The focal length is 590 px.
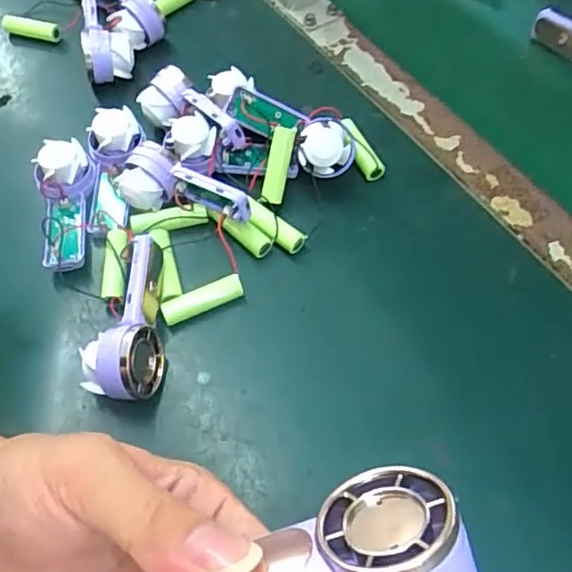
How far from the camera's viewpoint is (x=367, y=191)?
413 millimetres

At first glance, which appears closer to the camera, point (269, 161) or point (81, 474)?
point (81, 474)

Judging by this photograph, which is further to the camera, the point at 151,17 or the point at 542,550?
the point at 151,17

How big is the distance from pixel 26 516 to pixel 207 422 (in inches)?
5.83

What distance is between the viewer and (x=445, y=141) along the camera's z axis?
0.43 metres

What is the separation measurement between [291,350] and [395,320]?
0.07 m

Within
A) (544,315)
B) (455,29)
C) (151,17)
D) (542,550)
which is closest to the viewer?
(542,550)

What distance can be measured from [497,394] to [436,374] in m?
0.03

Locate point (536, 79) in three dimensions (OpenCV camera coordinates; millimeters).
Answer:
(210, -173, 502)

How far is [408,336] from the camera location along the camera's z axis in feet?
1.19

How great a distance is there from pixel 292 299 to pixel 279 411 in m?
0.07

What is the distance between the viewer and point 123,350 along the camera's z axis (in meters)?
0.31

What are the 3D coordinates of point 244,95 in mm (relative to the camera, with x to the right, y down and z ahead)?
(-29, -132, 404)

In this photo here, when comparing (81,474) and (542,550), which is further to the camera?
(542,550)

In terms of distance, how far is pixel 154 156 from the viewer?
38.0 cm

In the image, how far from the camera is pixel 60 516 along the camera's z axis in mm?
183

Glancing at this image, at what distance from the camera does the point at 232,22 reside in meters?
0.52

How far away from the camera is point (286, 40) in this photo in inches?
19.61

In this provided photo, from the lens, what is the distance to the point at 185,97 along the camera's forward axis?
41.2 centimetres

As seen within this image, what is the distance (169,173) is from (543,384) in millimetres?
255

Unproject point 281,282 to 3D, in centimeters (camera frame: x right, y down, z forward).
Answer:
(-0.3, -0.2, 37.4)

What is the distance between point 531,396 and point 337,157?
18.0 centimetres

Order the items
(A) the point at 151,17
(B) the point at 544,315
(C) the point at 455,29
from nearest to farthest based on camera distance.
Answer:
(B) the point at 544,315, (A) the point at 151,17, (C) the point at 455,29
